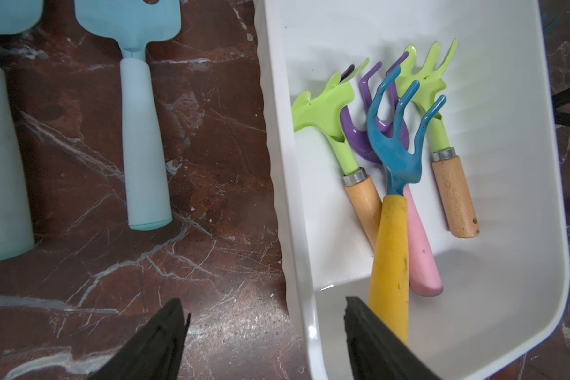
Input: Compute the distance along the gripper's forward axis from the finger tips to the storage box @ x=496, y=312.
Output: ~5.8 centimeters
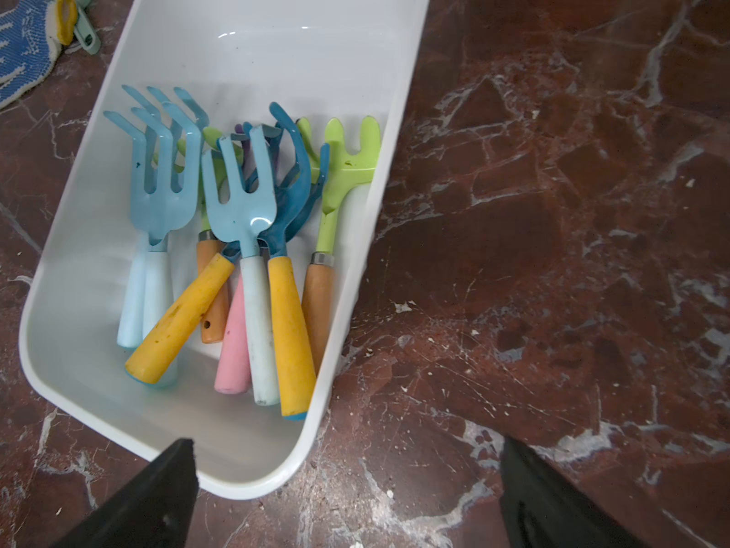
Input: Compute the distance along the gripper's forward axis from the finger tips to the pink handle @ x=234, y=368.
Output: ~11.4 centimeters
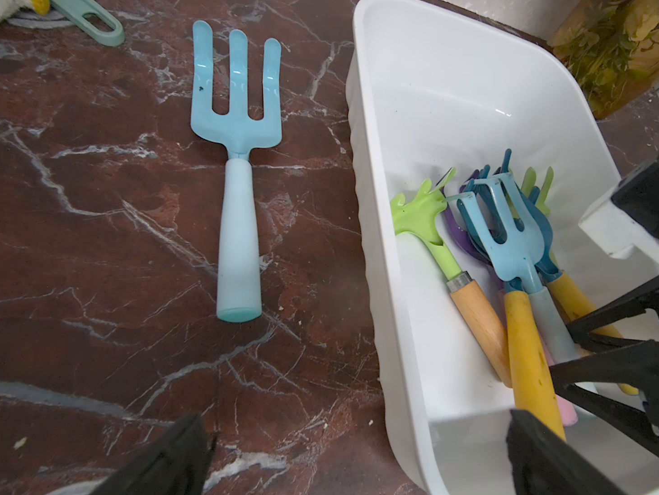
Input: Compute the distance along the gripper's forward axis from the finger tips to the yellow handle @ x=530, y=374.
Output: ~8.4 centimeters
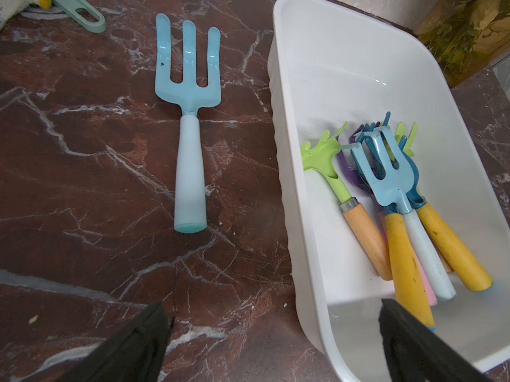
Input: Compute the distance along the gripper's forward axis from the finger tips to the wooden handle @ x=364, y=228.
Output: ~12.4 centimeters
